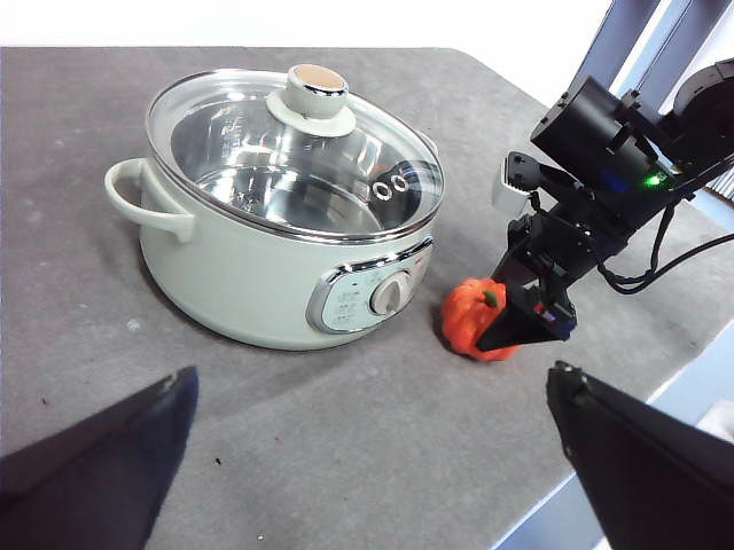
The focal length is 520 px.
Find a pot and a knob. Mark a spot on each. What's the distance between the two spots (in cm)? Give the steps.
Pot: at (287, 211), depth: about 49.5 cm
Knob: at (393, 292), depth: about 40.0 cm
Gap across the image: about 12.3 cm
Depth gap = 49.5 - 40.0 = 9.5 cm
Straight-line distance = sqrt(gap across the image^2 + depth gap^2) = sqrt(12.3^2 + 9.5^2) = 15.5 cm
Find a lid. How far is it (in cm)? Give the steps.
Location: (302, 125)
Edge pixels: (153, 101), (441, 197)
Span in the image = sqrt((441 - 153)^2 + (197 - 101)^2) = 304 px
Real span: about 23.8 cm
Distance from the camera = focal length * real span / span in the image = 520 * 23.8 / 304 = 40.7 cm
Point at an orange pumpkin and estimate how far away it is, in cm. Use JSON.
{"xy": [470, 308], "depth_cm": 47.3}
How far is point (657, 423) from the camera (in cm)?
9.7
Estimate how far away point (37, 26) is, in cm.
68.9
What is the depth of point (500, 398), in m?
0.471
